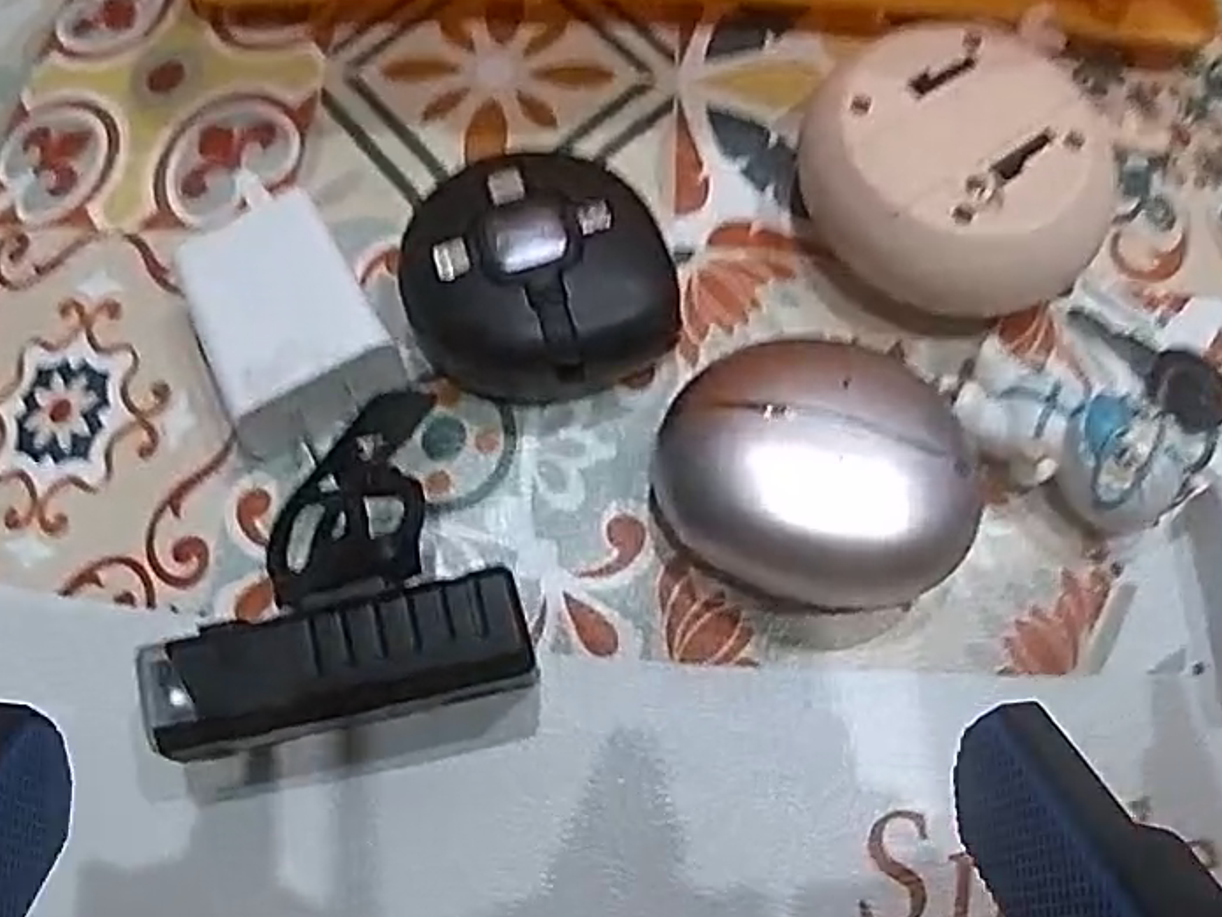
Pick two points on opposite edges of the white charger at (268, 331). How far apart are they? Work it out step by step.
Real span ≈ 3.5 cm
Edges: (208, 369), (355, 279)
Apparent span = √((355 − 208)² + (369 − 279)²) = 172 px
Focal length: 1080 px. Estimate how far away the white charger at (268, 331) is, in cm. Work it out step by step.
Distance = focal length × real span ÷ apparent span = 1080 × 3.5 ÷ 172 = 22.0 cm
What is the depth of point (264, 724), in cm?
17.9
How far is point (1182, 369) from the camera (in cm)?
21.1
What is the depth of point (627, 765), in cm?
19.6
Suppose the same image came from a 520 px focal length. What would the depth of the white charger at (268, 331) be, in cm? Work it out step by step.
Distance = focal length × real span ÷ apparent span = 520 × 3.5 ÷ 172 = 10.6 cm
